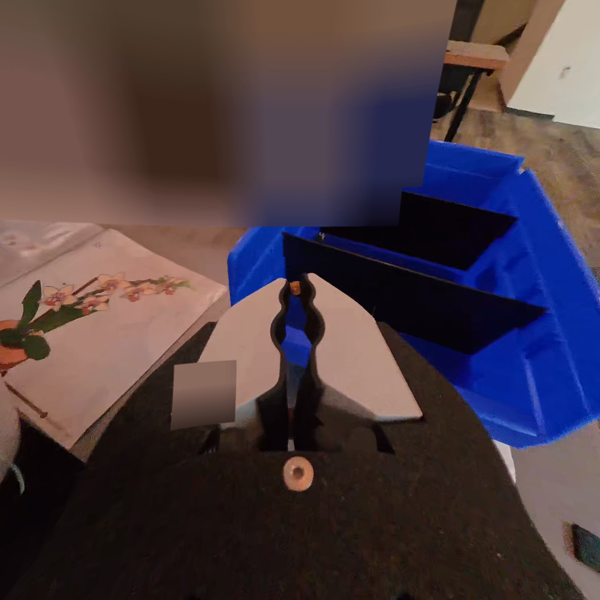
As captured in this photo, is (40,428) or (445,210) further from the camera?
(445,210)

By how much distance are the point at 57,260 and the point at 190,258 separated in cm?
14.6

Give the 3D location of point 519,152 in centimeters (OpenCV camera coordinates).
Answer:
(217.9, -146.6, 249.9)

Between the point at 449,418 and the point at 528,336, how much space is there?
17.7 cm

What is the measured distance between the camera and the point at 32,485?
17.7cm

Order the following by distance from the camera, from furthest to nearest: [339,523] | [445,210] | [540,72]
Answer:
1. [540,72]
2. [445,210]
3. [339,523]

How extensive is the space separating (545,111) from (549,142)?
0.961m

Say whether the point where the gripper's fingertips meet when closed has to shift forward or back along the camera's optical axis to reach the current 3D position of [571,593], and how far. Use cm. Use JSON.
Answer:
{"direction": "back", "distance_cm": 10.4}

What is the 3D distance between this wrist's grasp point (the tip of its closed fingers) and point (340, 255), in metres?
0.072

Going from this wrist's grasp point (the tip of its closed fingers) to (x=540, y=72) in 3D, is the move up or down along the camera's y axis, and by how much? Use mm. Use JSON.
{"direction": "up", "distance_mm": 2716}

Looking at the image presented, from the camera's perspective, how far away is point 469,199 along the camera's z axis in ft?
1.075

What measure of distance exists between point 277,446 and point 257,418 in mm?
132

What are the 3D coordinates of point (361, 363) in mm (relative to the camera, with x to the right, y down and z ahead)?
(19, 20, 78)

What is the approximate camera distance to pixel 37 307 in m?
0.247

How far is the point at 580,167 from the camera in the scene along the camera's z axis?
233.8cm

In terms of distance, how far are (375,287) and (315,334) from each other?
13.0cm

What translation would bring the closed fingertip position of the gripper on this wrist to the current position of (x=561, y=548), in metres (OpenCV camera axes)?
(0.163, 0.164, 0.013)

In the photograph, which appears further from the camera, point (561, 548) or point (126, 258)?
point (126, 258)

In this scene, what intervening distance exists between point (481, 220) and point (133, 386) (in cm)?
35.9

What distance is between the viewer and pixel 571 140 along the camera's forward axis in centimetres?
282.5

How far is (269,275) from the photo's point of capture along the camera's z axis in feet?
0.675

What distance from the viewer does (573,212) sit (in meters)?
1.813

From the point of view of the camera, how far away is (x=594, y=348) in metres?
0.141

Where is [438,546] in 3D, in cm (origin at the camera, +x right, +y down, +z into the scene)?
(2.3, 4.0, 4.1)

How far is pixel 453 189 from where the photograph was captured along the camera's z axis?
32.7 cm

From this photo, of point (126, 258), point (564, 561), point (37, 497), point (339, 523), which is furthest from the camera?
point (126, 258)

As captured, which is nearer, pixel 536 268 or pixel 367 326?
pixel 367 326
